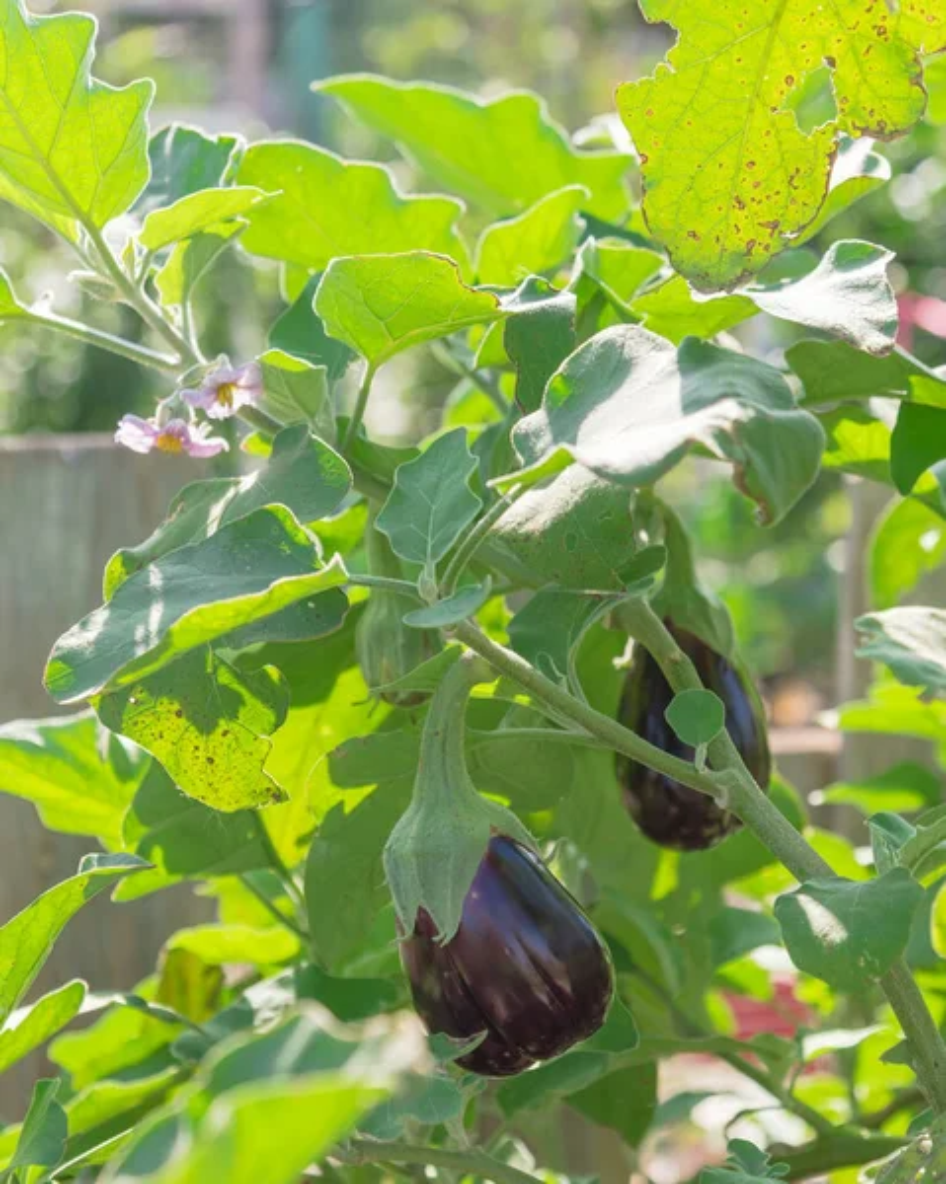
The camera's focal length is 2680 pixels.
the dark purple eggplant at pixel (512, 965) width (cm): 8
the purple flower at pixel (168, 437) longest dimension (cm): 4
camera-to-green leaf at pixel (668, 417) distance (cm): 86
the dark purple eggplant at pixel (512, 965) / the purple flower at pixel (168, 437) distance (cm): 25
